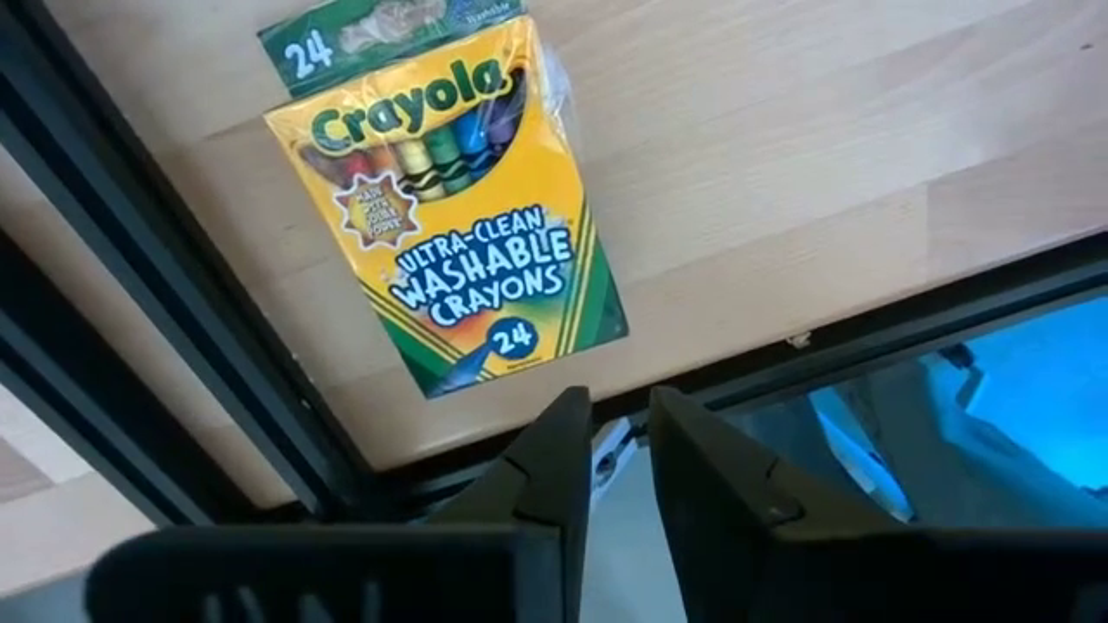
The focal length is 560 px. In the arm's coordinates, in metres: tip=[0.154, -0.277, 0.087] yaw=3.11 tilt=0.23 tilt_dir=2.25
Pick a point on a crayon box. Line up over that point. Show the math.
Crayon box: at (444, 194)
Going straight down, the gripper lands at: (559, 272)
Offset right in the image ~ -0.031 m
Offset up in the image ~ 0.025 m
Image right, in the arm's axes = (cos(yaw), sin(yaw)) = (cos(3.11), sin(3.11)) = (-1.000, 0.032)
Image up, in the arm's axes = (-sin(yaw), cos(yaw)) = (-0.032, -1.000)
Move = offset right * image right + offset up * image up = -0.031 * (-1.000, 0.032) + 0.025 * (-0.032, -1.000) = (0.030, -0.026) m
Goal = tip + move = (0.154, -0.277) + (0.030, -0.026) = (0.184, -0.303) m
Length of the move = sqrt(0.030**2 + (-0.026)**2) = 0.040 m
Lined up to begin with (within 0.02 m)? 0.040 >= 0.02, so no
